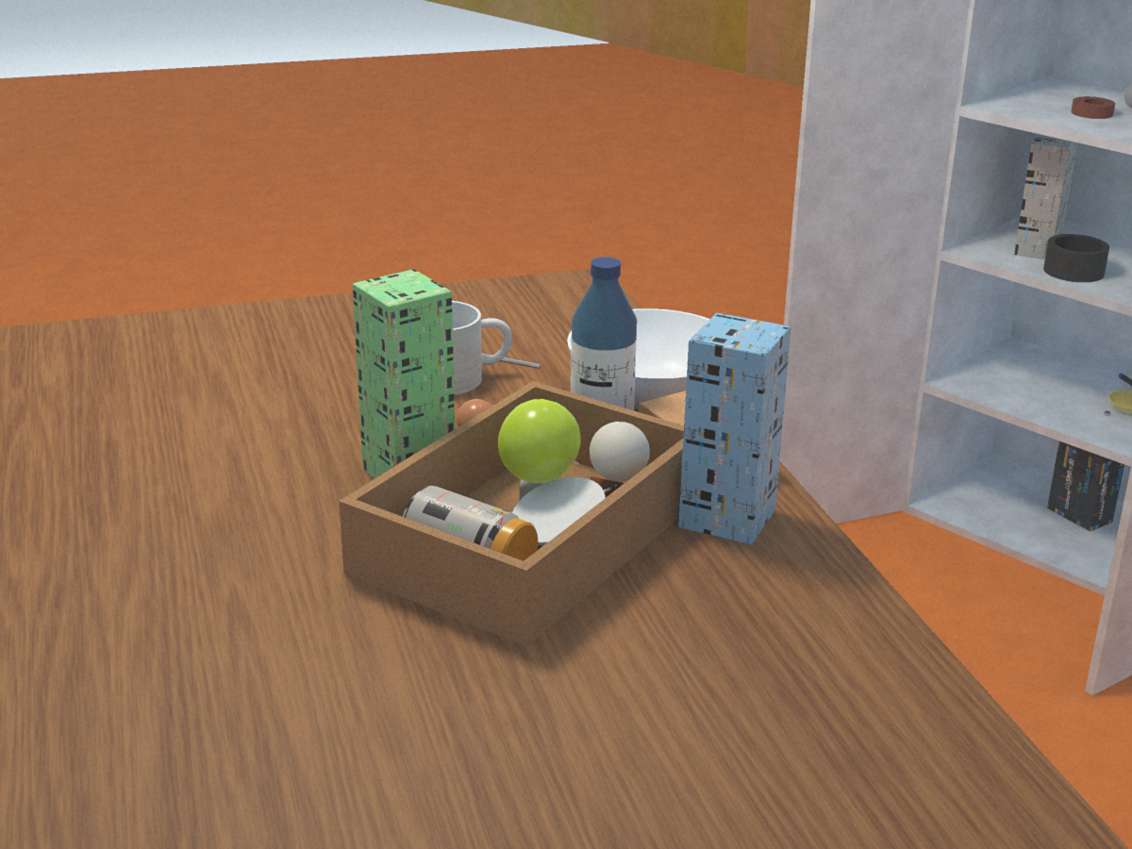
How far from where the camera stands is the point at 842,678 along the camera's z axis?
1228mm

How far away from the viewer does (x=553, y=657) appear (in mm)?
1249

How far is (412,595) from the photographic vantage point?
1318 mm

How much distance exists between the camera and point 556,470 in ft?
4.606

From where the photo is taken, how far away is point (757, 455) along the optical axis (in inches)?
53.87

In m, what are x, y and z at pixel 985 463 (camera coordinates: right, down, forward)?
(0.807, 0.075, 2.910)

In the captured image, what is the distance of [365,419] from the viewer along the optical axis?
1.497m

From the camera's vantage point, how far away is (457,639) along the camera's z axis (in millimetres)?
1271

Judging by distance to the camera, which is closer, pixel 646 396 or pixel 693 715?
pixel 693 715

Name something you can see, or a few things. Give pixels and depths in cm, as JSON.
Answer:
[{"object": "coaster", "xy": [557, 505], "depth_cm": 139.9}, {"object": "bottle", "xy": [605, 339], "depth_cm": 150.4}]

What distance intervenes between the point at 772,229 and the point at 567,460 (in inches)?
111.86

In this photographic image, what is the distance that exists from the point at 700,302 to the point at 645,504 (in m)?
2.321

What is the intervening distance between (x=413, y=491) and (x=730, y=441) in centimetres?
29.6

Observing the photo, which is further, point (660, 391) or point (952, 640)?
point (952, 640)

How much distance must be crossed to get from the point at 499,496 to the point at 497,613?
0.232m

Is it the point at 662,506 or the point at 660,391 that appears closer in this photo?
the point at 662,506

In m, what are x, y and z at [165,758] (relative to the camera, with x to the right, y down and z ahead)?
(-0.299, 0.250, 1.129)

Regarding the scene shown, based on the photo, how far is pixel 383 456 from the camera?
4.871 feet
